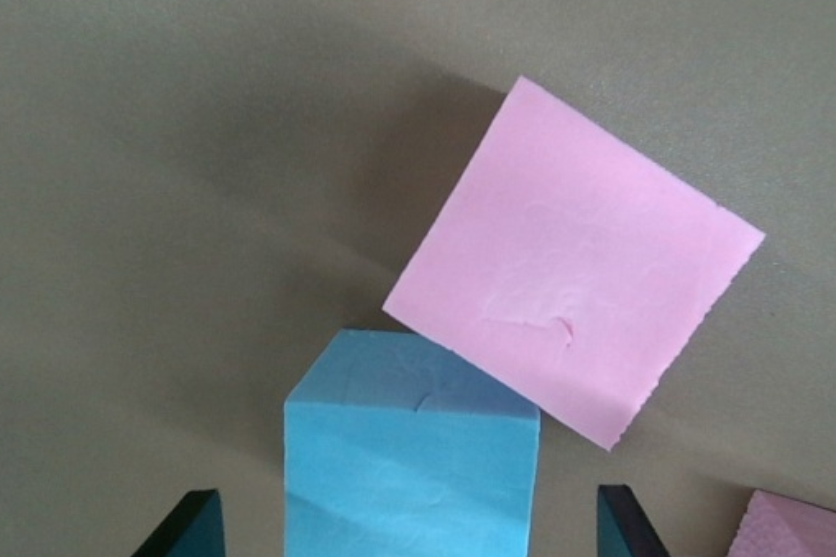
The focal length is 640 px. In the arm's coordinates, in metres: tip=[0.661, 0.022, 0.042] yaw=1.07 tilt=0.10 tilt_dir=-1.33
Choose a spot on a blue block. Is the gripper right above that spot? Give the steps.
Blue block: pixel (409, 449)
Spot straight below the gripper: (410, 498)
Offset right in the image ≈ 0.002 m
Offset up in the image ≈ 0.018 m
Image right, in the arm's axes = (cos(yaw), sin(yaw)) = (cos(1.07), sin(1.07)) = (0.480, 0.877)
Image up, in the arm's axes = (-sin(yaw), cos(yaw)) = (-0.877, 0.480)
Move = offset right × image right + offset up × image up = 0.002 × (0.480, 0.877) + 0.018 × (-0.877, 0.480) = (-0.015, 0.010) m
Target = tip + move = (0.661, 0.022) + (-0.015, 0.010) = (0.646, 0.032) m
Distance to move = √((-0.015)² + 0.010²) = 0.018 m
Lined up (within 0.02 m)? 0.018 < 0.02, so yes
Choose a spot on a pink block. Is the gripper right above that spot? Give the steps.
Pink block: pixel (570, 265)
Spot straight below the gripper: (410, 498)
Offset right in the image ≈ 0.037 m
Offset up in the image ≈ 0.063 m
Image right, in the arm's axes = (cos(yaw), sin(yaw)) = (cos(1.07), sin(1.07)) = (0.480, 0.877)
Image up, in the arm's axes = (-sin(yaw), cos(yaw)) = (-0.877, 0.480)
Move = offset right × image right + offset up × image up = 0.037 × (0.480, 0.877) + 0.063 × (-0.877, 0.480) = (-0.037, 0.063) m
Target = tip + move = (0.661, 0.022) + (-0.037, 0.063) = (0.624, 0.085) m
Distance to move = √((-0.037)² + 0.063²) = 0.073 m
Lined up (within 0.02 m)? 0.073 ≥ 0.02, so no
